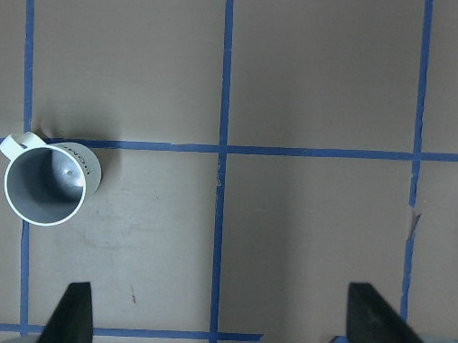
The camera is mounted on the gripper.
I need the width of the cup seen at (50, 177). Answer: Approximately 4.4 inches.
